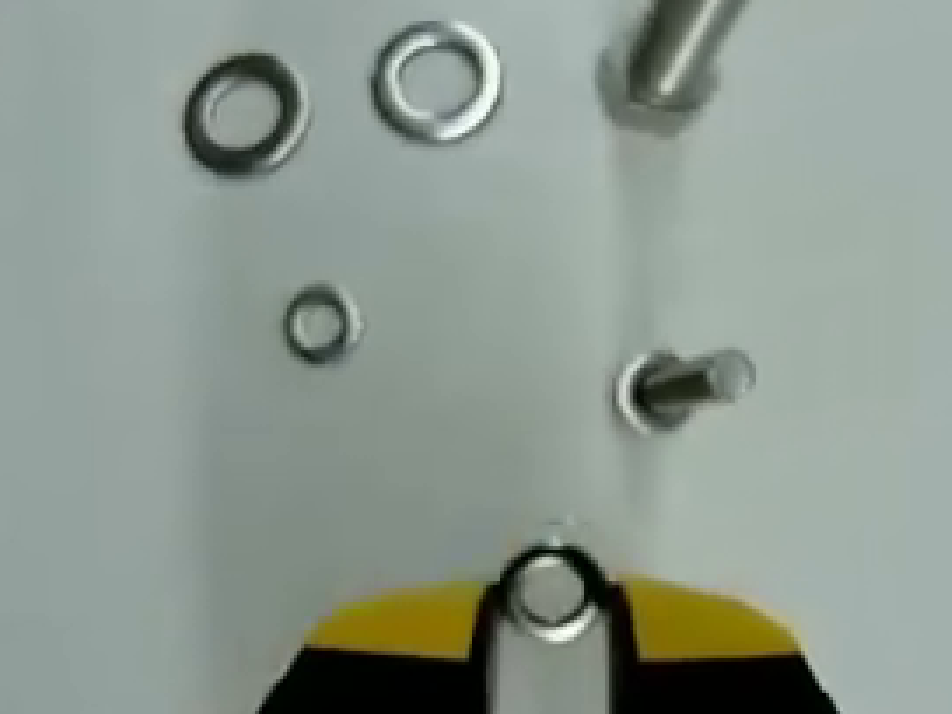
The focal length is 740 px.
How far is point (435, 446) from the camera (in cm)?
17.5
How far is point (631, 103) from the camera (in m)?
0.196
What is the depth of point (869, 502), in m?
0.178
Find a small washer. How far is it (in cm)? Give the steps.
Position in the image: (425, 36)
Opposite edges: (372, 82), (498, 82)
Span in the image = 498 - 372 = 126 px
Actual span ≈ 3.4 cm
Depth = focal length × actual span / span in the image = 740 × 3.4 / 126 = 20.0 cm
